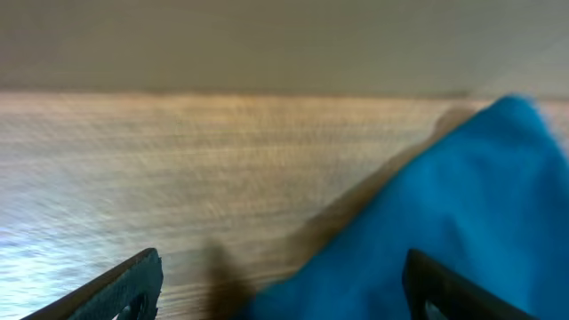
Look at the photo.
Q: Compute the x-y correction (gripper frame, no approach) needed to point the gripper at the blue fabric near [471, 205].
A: It's 0.111 m to the right and 0.027 m down.
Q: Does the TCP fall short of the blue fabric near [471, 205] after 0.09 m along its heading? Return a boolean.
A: False
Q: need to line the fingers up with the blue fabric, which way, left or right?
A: Hmm, right.
